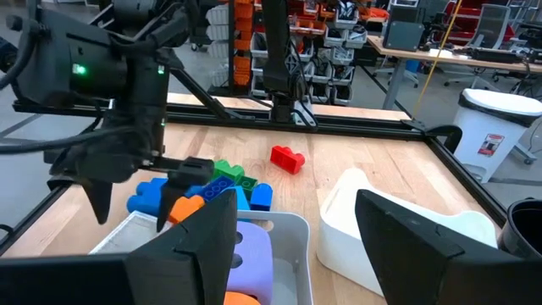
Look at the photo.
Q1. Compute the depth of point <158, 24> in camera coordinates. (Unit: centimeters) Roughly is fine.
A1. About 27 centimeters

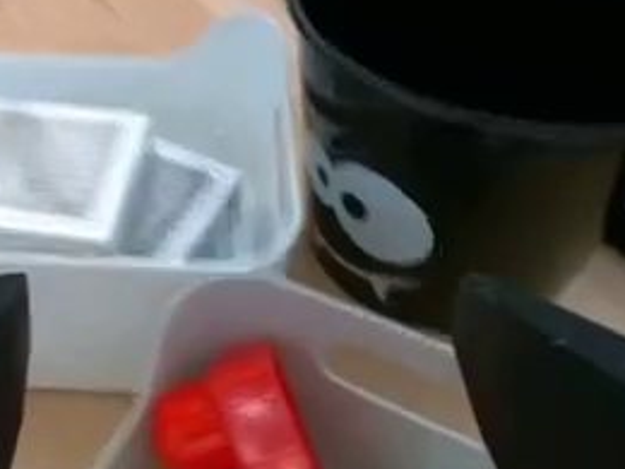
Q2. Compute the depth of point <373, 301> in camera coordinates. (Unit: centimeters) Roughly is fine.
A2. About 31 centimeters

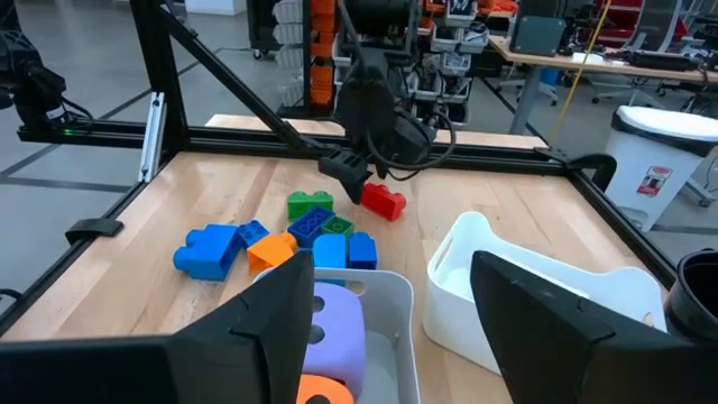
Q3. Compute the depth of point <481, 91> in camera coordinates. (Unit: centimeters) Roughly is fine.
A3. About 370 centimeters

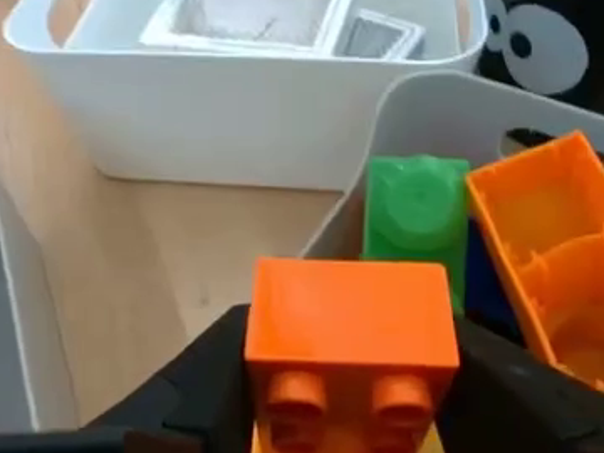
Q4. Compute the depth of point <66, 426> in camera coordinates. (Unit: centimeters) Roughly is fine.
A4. About 17 centimeters

